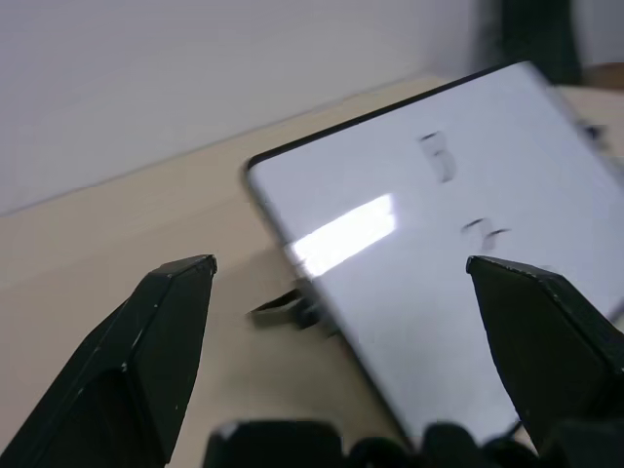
What's nearer the camera in this picture, the board near x=440, y=254 or the spot at pixel x=537, y=280?
Answer: The spot at pixel x=537, y=280
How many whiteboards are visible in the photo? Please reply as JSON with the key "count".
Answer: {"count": 1}
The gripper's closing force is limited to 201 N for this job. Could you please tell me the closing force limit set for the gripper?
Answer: The gripper's closing force limit is 201 N.
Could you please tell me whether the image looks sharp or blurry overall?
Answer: Somewhat blurry overall.
What's the range from the camera to the spot at pixel x=339, y=163?
Answer: 8.8 inches
What distance separates the spot at pixel x=536, y=408 from the camera?
Answer: 3.0 inches
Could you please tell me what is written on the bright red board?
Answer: The board is actually white rather than red, and the dark marks on it are too blurry to read with certainty.
